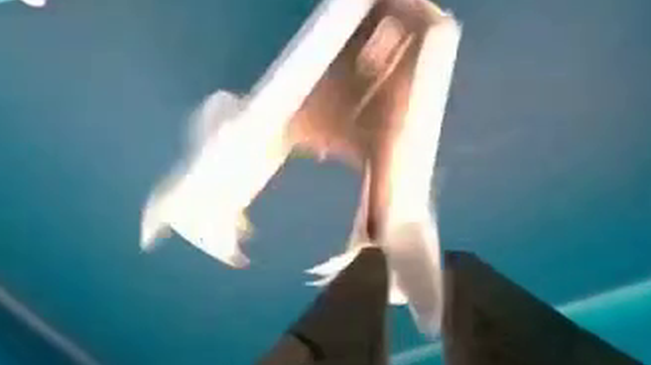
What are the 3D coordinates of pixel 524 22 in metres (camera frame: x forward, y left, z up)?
(0.120, -0.038, 0.031)

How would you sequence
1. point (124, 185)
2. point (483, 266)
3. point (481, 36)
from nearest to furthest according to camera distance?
1. point (483, 266)
2. point (481, 36)
3. point (124, 185)

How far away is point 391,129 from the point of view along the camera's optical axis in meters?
0.107

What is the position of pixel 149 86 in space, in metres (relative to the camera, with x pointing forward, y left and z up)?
(0.131, 0.035, 0.020)

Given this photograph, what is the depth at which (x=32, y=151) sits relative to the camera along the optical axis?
0.142 meters

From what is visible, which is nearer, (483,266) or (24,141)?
(483,266)

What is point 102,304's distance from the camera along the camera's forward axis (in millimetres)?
175

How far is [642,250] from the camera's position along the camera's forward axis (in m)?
0.163

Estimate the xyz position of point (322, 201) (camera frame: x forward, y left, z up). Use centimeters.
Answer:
(15.3, 0.1, -0.4)

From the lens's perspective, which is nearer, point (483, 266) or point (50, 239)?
point (483, 266)

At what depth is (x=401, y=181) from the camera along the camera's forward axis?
0.103 metres

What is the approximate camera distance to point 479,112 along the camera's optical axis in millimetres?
135

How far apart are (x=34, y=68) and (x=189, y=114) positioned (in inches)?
1.22

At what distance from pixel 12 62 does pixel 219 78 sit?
40 mm

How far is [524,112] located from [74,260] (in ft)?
0.375

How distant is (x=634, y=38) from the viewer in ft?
0.399

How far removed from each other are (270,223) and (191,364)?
0.062m

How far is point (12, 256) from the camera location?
0.163 m

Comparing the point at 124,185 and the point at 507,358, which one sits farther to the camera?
the point at 124,185

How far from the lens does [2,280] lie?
168 mm

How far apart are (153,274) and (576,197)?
107mm

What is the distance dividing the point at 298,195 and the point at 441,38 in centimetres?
5.9

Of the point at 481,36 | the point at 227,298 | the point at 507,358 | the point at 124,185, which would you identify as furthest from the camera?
the point at 227,298
